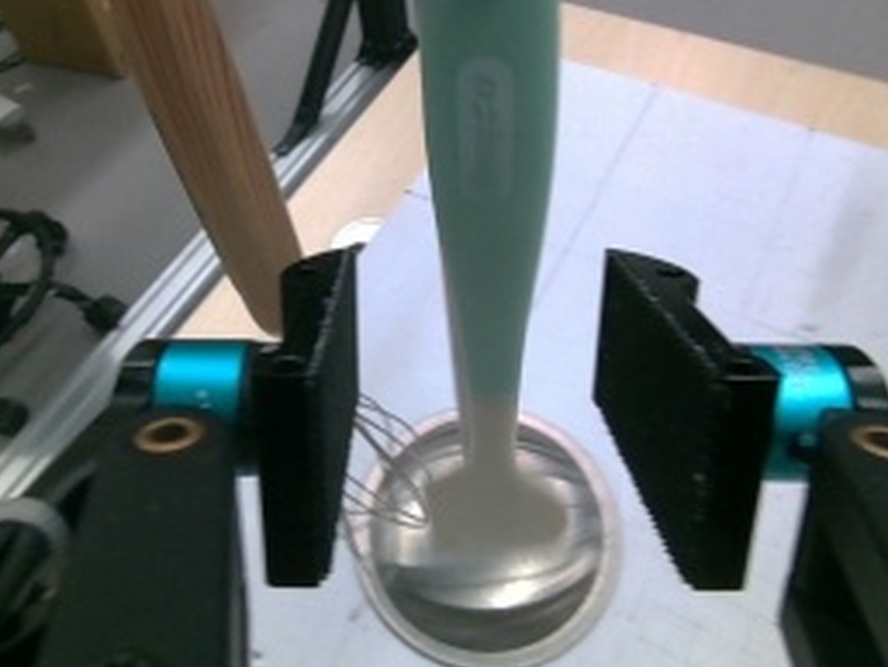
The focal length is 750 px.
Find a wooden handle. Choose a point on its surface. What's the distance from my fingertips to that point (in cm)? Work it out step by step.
Where the fingertips would meet: at (472, 325), depth ≈ 11.4 cm
Wooden handle: at (181, 63), depth ≈ 11.8 cm
Ahead = object depth - fingertip depth = 11.8 - 11.4 = 0.4 cm
Right of the fingertips ≈ -4.5 cm
Down from the fingertips ≈ -4.1 cm
Straight-line distance = sqrt(ahead^2 + right^2 + down^2) = sqrt(0.4^2 + (-4.5)^2 + (-4.1)^2) = 6.1 cm
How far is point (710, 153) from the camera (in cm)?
57.5
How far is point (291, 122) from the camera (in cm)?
152.6
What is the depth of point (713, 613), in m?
0.39
